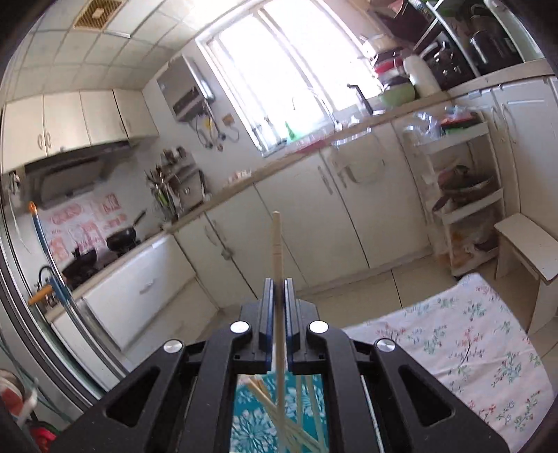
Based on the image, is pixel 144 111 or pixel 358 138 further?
pixel 144 111

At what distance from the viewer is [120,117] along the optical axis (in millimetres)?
1257

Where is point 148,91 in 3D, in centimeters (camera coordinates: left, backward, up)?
(131.5, -149.5, 141.7)

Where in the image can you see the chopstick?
(277, 244)

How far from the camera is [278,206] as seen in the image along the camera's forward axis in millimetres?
1077

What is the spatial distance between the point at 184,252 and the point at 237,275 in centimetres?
41.9

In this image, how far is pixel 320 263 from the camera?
1.142 metres

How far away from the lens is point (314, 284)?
1.208 meters

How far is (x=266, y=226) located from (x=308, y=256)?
0.899 ft

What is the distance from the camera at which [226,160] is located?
5.260 feet

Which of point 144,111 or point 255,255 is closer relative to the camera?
point 255,255

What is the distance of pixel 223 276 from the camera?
136.7 cm

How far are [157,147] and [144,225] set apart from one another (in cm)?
74.9

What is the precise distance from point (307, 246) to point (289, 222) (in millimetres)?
158

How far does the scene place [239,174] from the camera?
1.328 metres

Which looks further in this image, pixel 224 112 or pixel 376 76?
pixel 224 112

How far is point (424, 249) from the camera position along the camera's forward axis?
0.941 m

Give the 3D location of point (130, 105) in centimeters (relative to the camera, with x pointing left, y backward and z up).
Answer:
(138.7, -137.2, 119.0)
